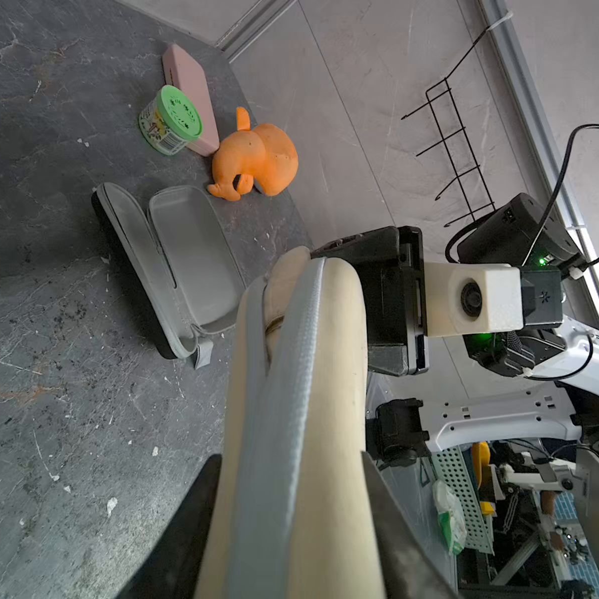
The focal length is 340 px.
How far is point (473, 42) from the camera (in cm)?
61.9
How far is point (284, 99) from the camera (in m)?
0.786
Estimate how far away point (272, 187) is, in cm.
63.1
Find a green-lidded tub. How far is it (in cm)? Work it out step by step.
Position in the image: (170, 123)
Edge pixels: (149, 143), (191, 101)
Size in pixels = sqrt((191 - 149)^2 + (143 - 101)^2) = 59 px
True size ≈ 8.0 cm
Depth = focal length * true size / size in pixels = 340 * 8.0 / 59 = 46.1 cm
